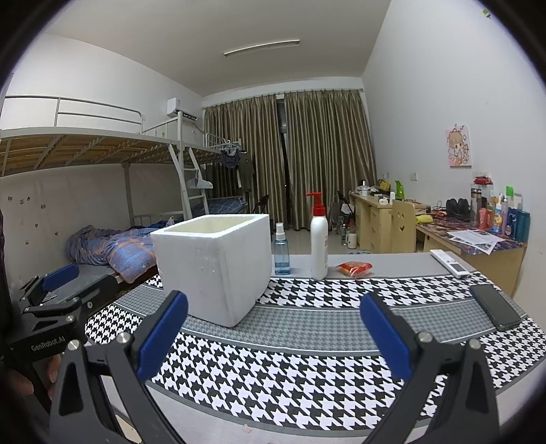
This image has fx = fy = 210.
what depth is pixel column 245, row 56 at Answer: 2496 millimetres
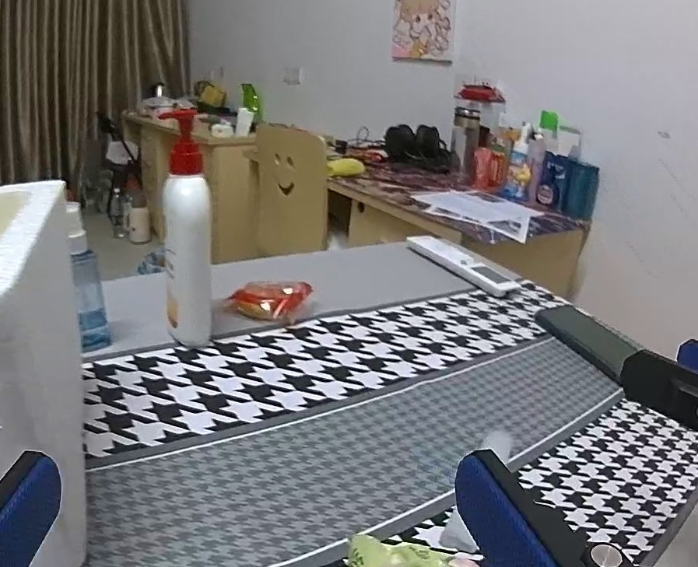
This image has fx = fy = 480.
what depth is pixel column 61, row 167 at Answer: 3129 millimetres
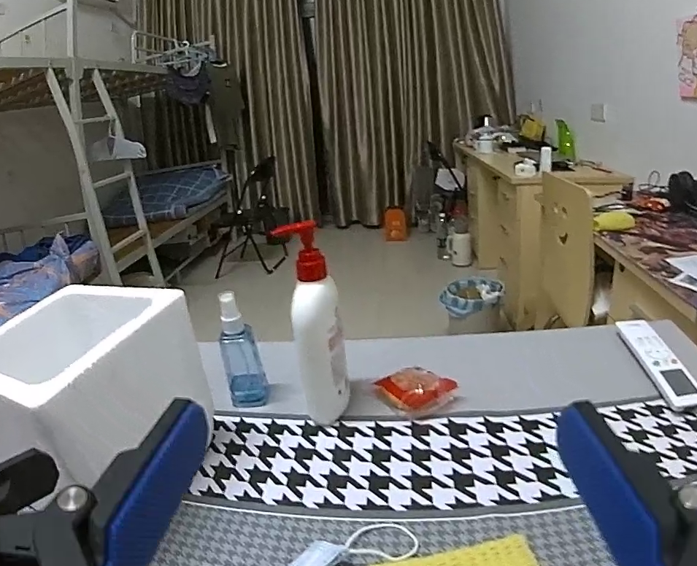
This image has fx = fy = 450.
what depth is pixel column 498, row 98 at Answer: 3406 millimetres
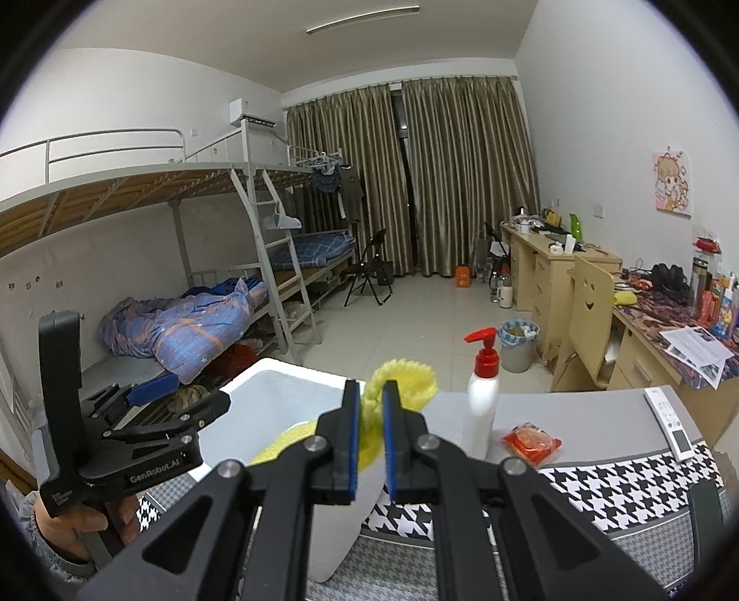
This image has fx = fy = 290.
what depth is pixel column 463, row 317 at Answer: 2462 millimetres
